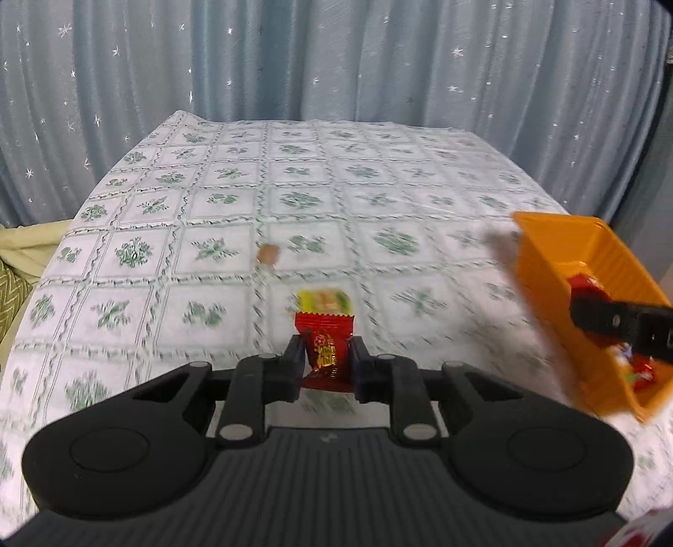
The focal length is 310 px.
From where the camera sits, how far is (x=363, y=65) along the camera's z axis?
24.72 inches

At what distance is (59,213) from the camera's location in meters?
0.747

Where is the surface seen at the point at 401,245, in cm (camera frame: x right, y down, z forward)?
(8.5, -2.4, 35.7)

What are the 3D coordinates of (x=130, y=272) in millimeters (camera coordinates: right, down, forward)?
(-215, 6, 294)

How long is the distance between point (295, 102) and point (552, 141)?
79.3 cm

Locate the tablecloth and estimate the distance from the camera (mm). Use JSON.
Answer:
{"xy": [219, 201], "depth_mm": 388}

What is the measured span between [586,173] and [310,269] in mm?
1314

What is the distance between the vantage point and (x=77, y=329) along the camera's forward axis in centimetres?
23.2

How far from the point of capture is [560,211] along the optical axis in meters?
0.456

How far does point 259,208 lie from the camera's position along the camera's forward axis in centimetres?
38.5

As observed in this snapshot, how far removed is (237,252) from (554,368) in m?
0.352

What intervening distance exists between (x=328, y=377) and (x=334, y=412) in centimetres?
9.8

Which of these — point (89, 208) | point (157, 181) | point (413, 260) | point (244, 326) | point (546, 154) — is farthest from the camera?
point (546, 154)

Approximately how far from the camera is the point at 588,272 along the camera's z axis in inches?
13.78

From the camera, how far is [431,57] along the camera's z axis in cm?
64.1

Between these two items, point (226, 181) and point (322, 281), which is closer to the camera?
point (322, 281)

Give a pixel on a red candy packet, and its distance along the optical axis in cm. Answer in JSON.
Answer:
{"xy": [325, 351], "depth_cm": 14.0}

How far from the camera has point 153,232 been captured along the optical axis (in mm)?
339

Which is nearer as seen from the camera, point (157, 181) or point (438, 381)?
point (438, 381)
